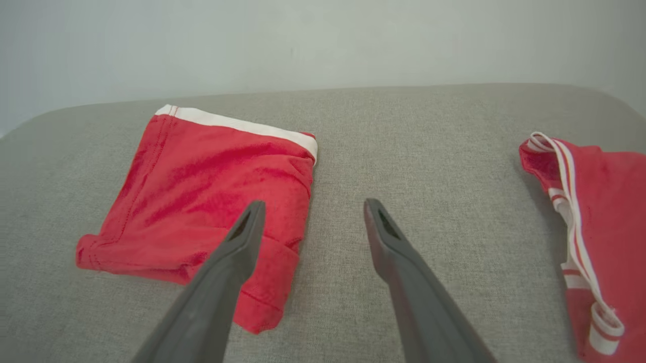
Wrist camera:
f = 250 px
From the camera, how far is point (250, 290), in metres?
It's roughly 0.145 metres from the lens.

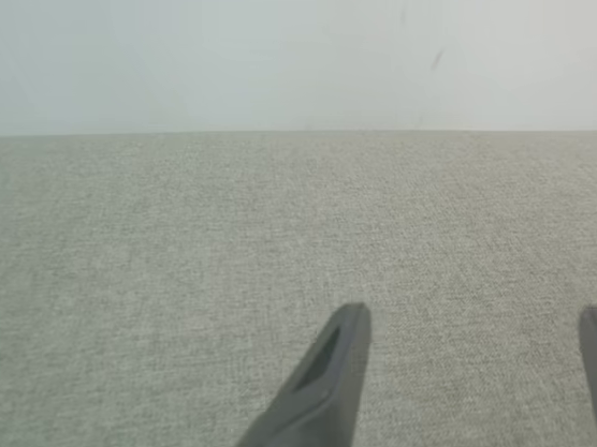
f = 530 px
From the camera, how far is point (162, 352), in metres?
It's roughly 0.161 metres from the lens.

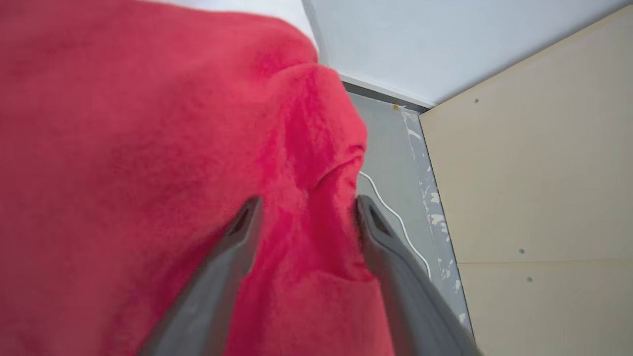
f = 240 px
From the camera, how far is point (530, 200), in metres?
It's roughly 0.587 metres from the lens.

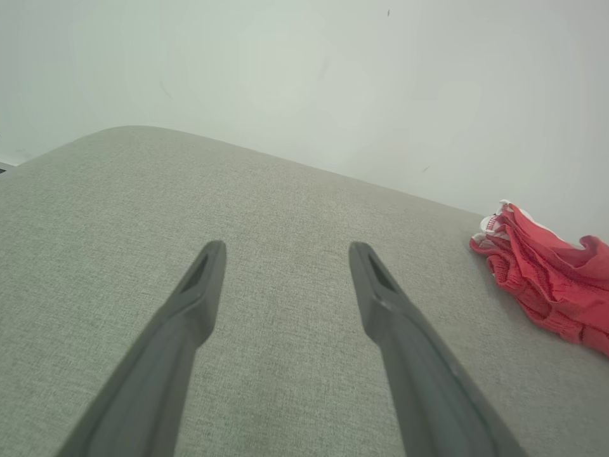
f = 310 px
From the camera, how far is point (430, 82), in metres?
It's roughly 0.585 metres from the lens.

